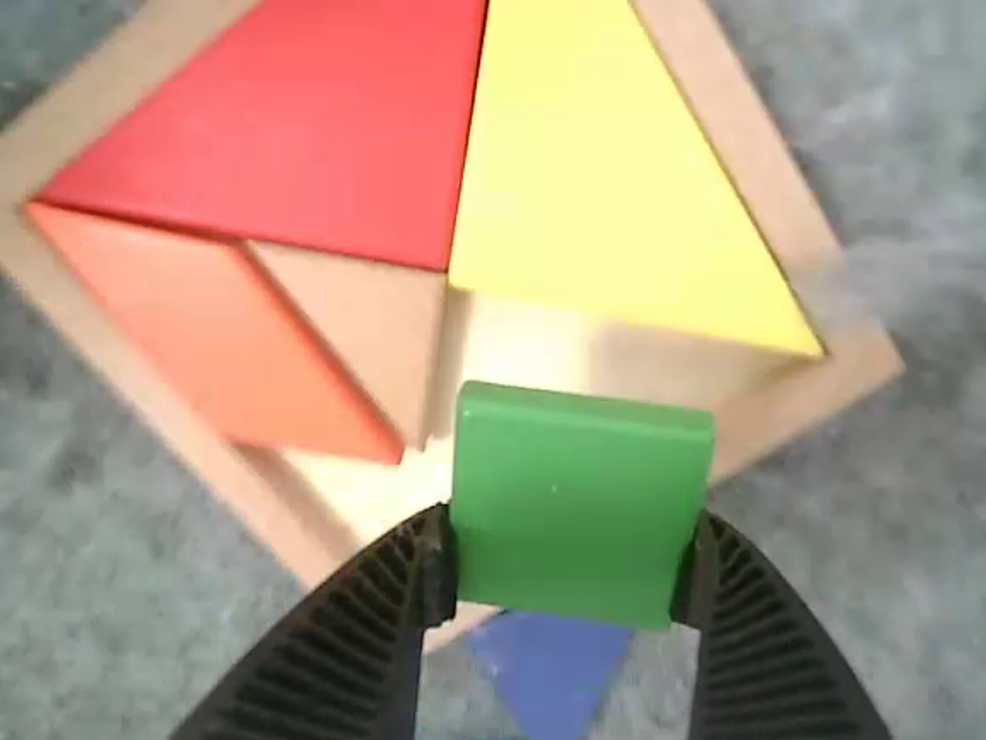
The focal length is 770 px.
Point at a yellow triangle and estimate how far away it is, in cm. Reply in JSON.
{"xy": [600, 205], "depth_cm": 13.3}
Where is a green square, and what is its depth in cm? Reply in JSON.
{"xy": [576, 503], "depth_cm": 11.6}
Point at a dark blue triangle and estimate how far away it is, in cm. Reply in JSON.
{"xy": [551, 665], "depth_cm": 16.9}
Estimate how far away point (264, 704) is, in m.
0.085
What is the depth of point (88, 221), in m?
0.131
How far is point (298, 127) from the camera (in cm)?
12.6
